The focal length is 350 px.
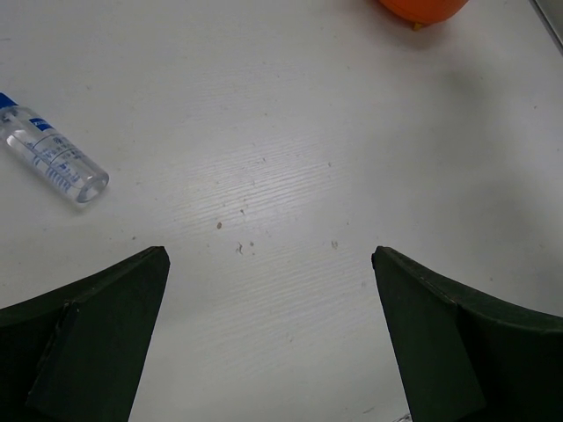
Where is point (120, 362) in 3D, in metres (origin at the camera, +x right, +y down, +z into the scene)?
(-0.051, 0.046, 0.108)

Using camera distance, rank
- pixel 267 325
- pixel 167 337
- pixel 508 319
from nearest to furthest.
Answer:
pixel 508 319
pixel 167 337
pixel 267 325

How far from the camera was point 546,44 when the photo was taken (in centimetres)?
50.9

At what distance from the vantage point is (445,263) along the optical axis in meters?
0.347

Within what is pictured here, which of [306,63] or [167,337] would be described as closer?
[167,337]

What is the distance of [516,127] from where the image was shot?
0.436 metres

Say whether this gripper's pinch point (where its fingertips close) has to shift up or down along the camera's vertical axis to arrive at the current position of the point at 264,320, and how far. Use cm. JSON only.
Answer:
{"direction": "down", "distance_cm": 7.0}

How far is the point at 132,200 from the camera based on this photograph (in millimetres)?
286

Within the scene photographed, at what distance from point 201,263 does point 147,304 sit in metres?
0.159

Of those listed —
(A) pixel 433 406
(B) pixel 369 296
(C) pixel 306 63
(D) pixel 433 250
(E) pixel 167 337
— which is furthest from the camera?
(C) pixel 306 63

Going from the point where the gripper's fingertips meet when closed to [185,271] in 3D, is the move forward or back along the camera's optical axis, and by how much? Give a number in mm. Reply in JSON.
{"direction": "forward", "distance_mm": 131}

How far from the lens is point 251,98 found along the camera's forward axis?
1.132 ft

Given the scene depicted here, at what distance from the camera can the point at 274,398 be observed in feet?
0.883

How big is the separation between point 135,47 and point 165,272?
0.907 feet

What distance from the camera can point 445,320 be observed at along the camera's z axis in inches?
3.38

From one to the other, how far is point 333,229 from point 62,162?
0.230 m

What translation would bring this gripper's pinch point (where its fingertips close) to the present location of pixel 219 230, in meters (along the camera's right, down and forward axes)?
(-0.050, -0.003, 0.148)

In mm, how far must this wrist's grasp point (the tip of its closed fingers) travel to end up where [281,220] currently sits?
166

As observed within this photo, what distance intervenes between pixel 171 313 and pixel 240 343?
60 mm

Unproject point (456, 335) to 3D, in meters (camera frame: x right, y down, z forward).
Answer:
(0.041, 0.028, 0.080)

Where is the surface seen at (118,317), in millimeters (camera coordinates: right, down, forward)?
(-51, 32, 106)

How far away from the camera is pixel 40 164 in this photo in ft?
0.844

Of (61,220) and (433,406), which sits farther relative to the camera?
(61,220)

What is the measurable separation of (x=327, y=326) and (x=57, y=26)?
0.367 m

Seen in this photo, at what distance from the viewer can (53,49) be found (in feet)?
1.008

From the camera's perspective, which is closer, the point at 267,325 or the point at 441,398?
the point at 441,398

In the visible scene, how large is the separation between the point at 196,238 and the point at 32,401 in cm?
22.0
